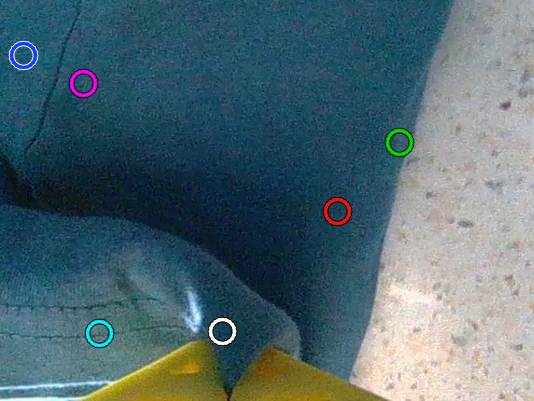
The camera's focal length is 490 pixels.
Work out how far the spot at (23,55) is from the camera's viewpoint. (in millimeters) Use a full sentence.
The distance between the camera and the spot at (23,55) comes out to 144 millimetres.

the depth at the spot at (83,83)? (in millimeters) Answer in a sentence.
The range from the camera to the spot at (83,83) is 140 millimetres.

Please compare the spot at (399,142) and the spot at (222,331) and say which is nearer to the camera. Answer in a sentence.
Of the spot at (399,142) and the spot at (222,331), nearest the camera position is the spot at (222,331).

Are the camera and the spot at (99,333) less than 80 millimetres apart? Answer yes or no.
No.

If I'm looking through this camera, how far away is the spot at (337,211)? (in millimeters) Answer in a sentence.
Seen from the camera, the spot at (337,211) lies at a depth of 137 millimetres.

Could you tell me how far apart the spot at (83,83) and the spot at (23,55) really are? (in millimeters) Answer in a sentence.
A straight line from the spot at (83,83) to the spot at (23,55) would be 24 millimetres long.

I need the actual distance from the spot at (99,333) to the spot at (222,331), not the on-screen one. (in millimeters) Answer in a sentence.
The vector from the spot at (99,333) to the spot at (222,331) has a length of 46 millimetres.

